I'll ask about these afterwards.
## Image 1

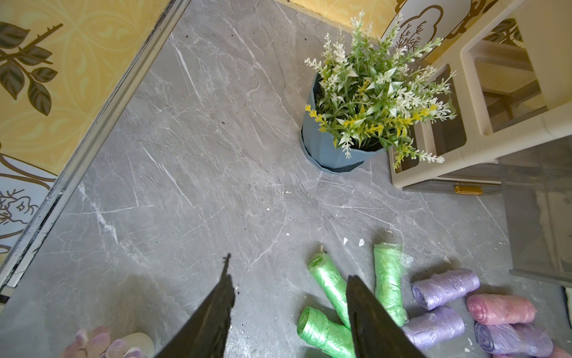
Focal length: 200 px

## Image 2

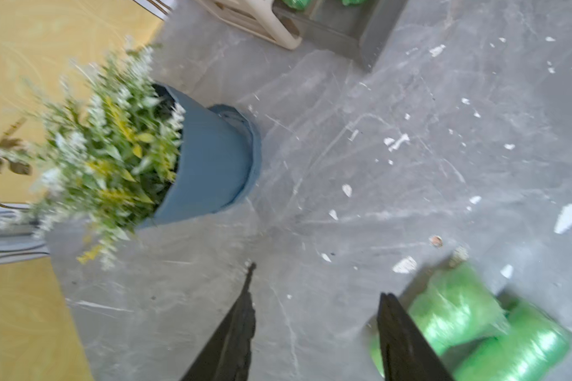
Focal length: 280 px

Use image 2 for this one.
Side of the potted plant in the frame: left.
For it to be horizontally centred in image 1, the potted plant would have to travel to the left.
